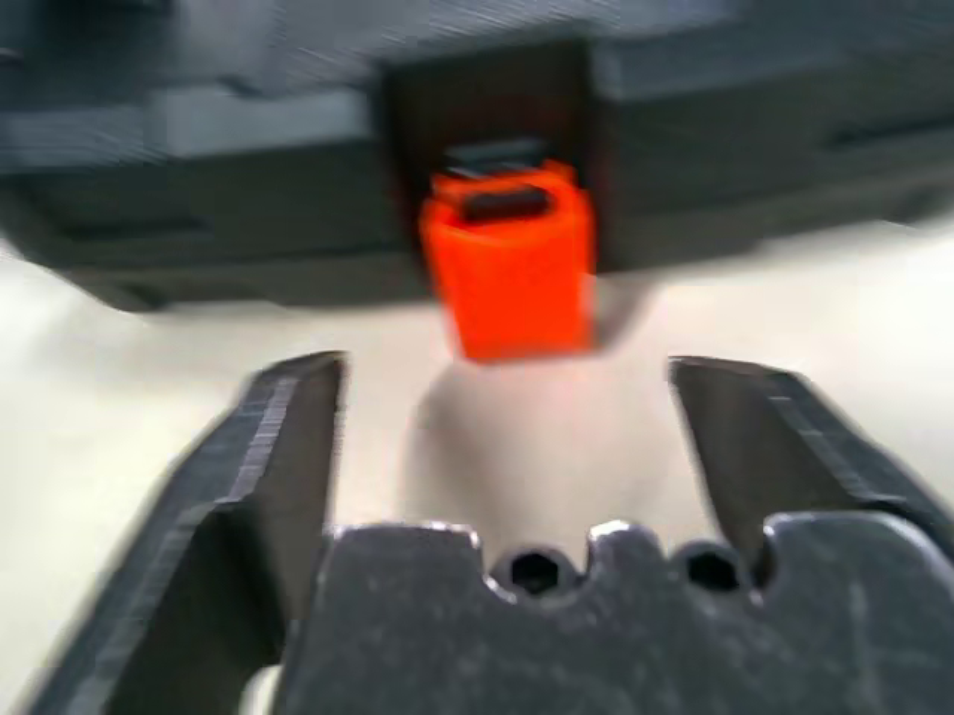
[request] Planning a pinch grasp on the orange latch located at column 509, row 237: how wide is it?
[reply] About 3.0 centimetres.
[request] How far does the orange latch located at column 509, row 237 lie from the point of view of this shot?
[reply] About 10.2 centimetres.
